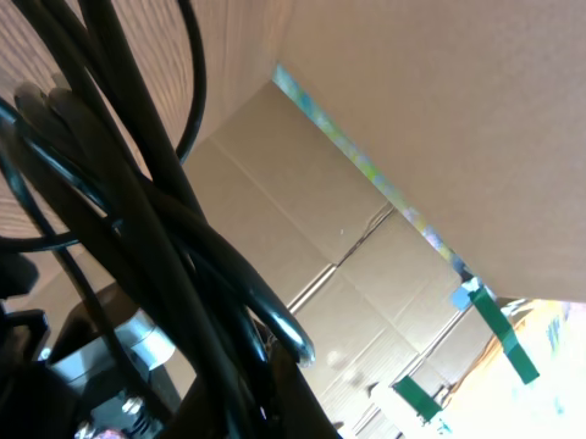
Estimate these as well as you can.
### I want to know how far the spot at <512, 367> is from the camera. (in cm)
102.1 centimetres

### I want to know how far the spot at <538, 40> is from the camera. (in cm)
45.4 centimetres

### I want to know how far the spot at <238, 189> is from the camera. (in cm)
93.8 centimetres

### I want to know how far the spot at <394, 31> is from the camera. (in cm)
58.6 centimetres

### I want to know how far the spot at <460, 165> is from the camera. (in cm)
70.8 centimetres

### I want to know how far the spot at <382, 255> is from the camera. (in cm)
99.1 centimetres

